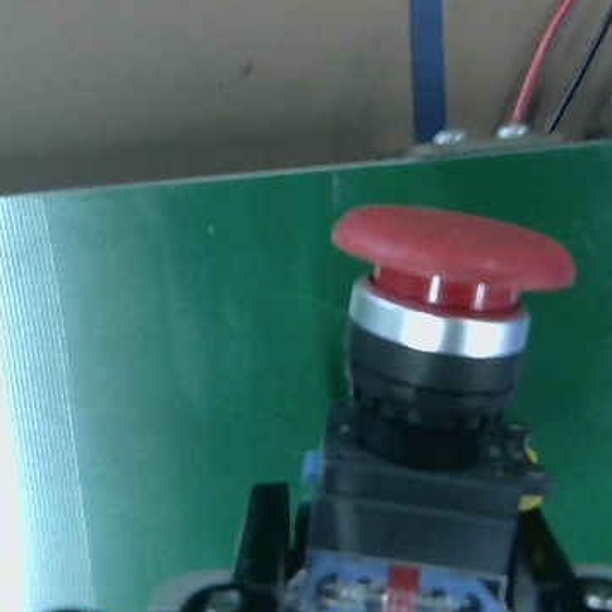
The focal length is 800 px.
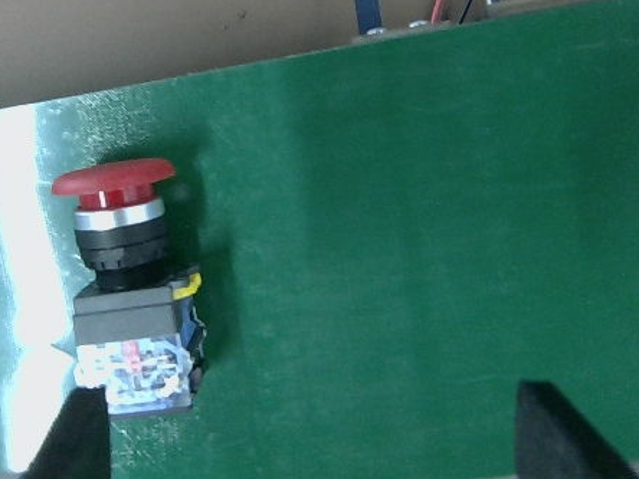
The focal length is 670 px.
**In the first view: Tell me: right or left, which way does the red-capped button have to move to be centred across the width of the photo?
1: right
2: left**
2

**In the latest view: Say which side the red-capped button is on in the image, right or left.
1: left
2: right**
1

